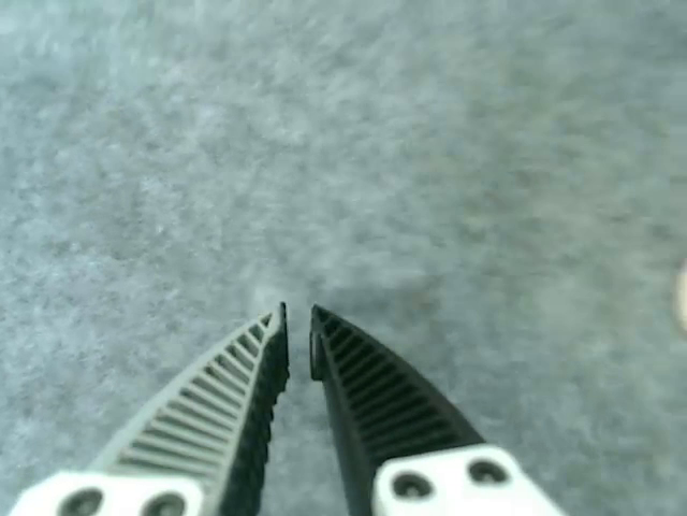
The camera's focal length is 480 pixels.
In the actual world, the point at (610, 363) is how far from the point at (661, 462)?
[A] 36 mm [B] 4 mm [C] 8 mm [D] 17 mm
A
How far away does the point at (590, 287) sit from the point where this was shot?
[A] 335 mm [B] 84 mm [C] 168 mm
C
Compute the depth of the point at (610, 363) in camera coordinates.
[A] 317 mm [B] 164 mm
B
